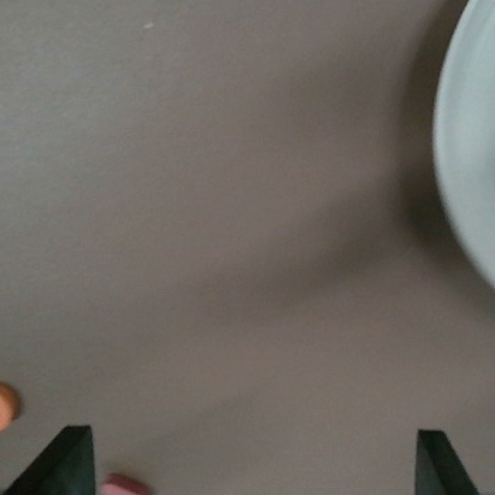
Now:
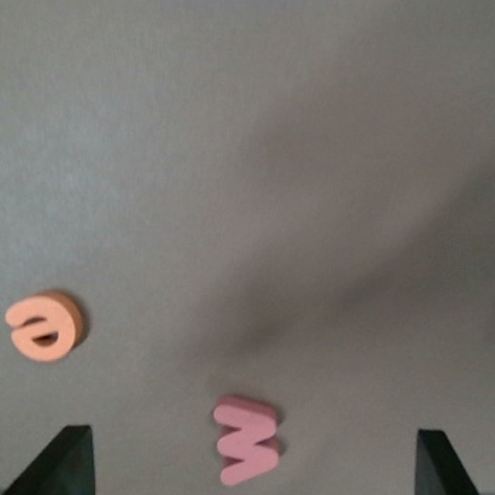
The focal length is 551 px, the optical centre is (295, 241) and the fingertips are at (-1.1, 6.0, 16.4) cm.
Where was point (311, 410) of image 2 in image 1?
[178, 492]
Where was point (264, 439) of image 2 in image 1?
out of view
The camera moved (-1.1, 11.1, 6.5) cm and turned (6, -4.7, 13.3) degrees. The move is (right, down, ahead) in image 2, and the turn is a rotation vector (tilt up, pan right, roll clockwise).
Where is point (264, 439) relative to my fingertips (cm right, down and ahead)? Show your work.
In image 1: out of view, so can't triangulate
Depth ≈ 22.2 cm
Right of the camera = (x − centre x) × depth / focal length = (264 − 295) × 22.2 / 551 = -1.2 cm
Down from the camera = (y − centre y) × depth / focal length = (439 − 241) × 22.2 / 551 = 8.0 cm
From the fingertips = (right, down, depth) − fingertips = (-1.2, 8.0, 22.2) − (-1.1, 6.0, 16.4) = (-0.1, 2.0, 5.8) cm
Between the fingers? no
